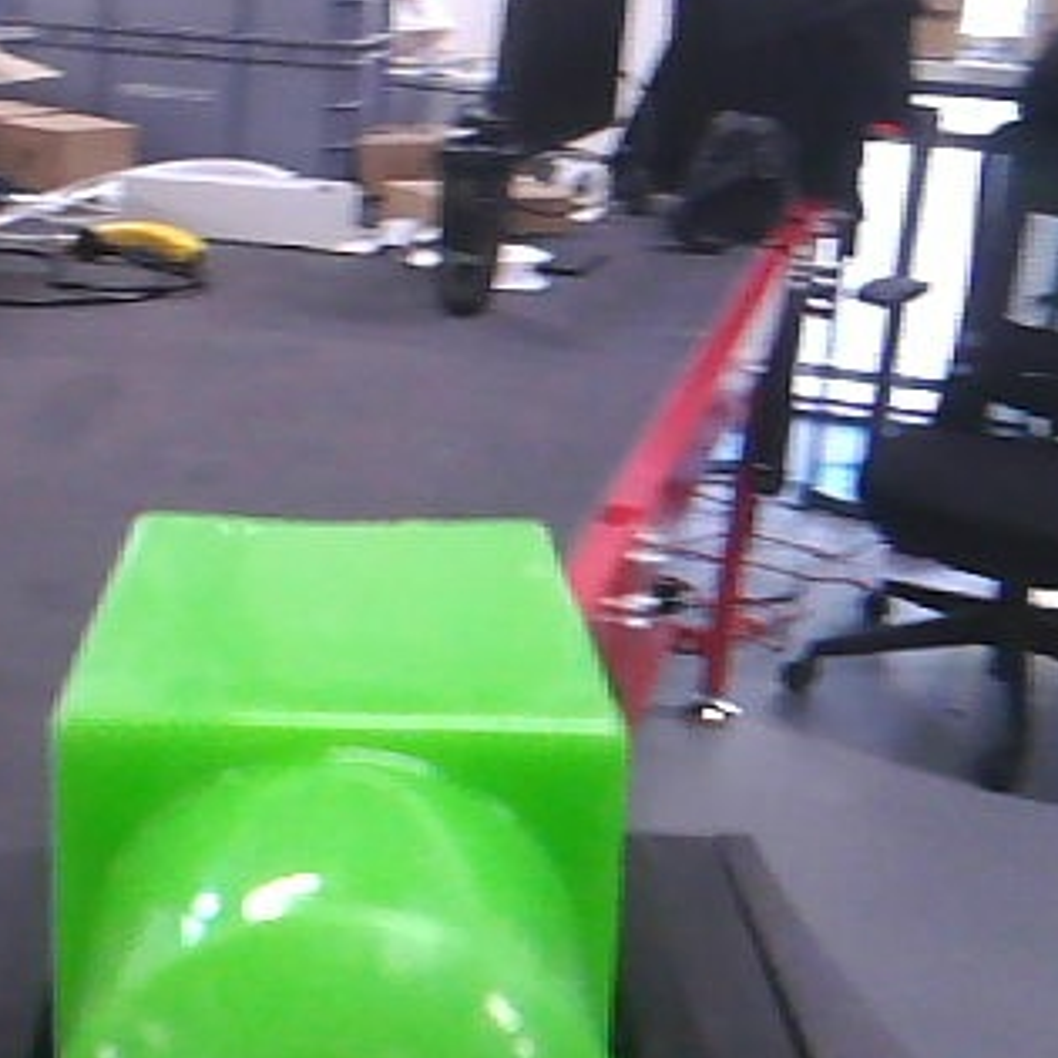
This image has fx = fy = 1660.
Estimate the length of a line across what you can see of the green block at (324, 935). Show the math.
Actual size ≈ 3.2 cm
Edges: (60, 934), (617, 938)
Apparent size = √((617 - 60)² + (938 - 934)²) = 557 px
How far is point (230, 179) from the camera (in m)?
2.11
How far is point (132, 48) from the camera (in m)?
2.42
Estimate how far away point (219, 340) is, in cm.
158.3
